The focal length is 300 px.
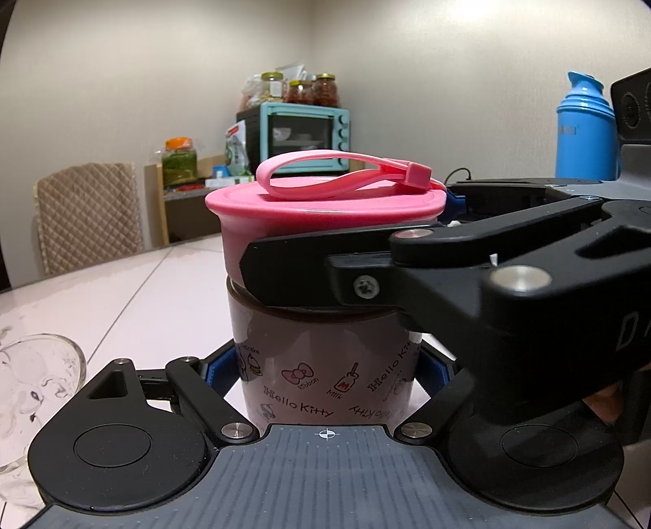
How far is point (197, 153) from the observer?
1.155 meters

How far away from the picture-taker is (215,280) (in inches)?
15.04

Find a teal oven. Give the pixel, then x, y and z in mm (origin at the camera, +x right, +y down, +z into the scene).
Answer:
(305, 138), at (-89, -549, 1216)

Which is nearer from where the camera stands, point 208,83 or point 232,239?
point 232,239

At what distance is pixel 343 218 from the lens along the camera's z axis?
0.075 m

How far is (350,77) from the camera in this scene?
3.982 feet

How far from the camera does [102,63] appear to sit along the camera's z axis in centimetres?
75.6

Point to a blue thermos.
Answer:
(586, 130)

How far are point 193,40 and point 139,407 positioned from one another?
1.476 meters

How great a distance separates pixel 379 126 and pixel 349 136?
179mm

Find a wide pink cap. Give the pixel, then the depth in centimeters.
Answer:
(326, 220), 7.6 centimeters

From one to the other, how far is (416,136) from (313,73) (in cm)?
71.9

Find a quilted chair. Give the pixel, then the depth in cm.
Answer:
(90,216), 83.1 cm

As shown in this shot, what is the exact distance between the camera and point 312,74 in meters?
1.364

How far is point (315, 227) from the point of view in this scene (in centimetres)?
7.7

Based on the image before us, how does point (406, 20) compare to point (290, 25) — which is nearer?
point (406, 20)

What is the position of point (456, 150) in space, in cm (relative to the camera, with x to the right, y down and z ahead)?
(46.0, -41.8, 96.0)

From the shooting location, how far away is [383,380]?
9.7 cm

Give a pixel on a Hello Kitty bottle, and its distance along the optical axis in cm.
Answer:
(322, 366), 8.8 cm

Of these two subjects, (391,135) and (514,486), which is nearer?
(514,486)

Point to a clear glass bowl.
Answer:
(33,391)

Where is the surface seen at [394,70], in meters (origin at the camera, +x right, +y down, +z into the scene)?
(0.276, -0.812, 1.040)

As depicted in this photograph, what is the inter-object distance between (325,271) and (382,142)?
1264mm
